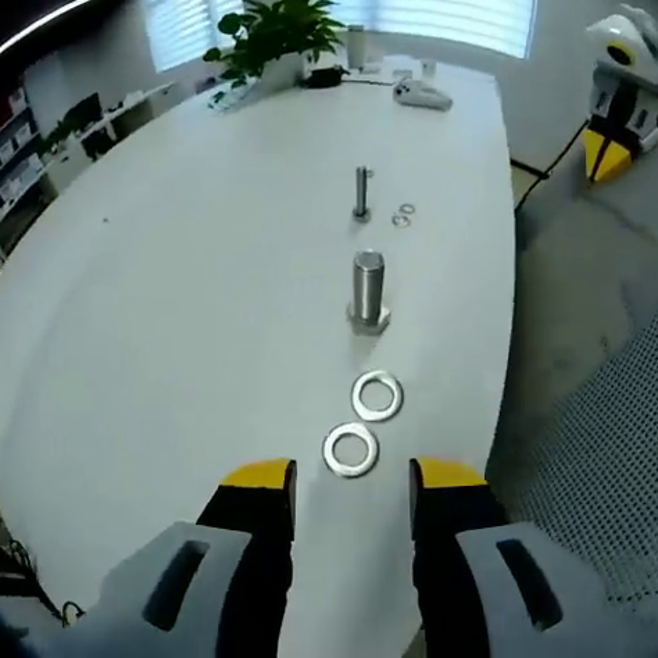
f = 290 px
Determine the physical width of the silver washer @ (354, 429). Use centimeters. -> 3.6
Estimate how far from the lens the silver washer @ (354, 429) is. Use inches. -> 7.2
